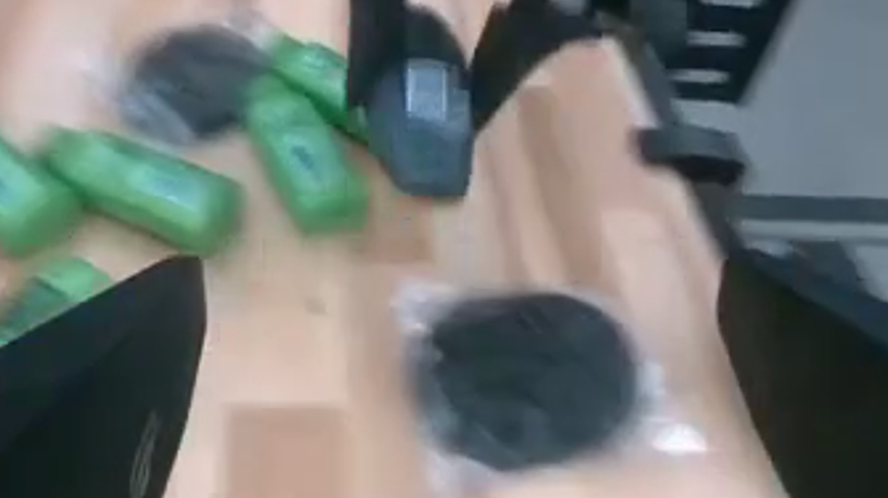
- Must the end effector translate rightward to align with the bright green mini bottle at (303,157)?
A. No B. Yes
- A.
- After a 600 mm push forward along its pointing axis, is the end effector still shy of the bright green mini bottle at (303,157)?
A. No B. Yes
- A.
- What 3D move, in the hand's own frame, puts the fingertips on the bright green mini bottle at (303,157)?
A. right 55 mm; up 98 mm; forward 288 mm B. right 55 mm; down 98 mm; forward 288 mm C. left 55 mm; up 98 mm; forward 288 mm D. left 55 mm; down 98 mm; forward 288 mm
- D.
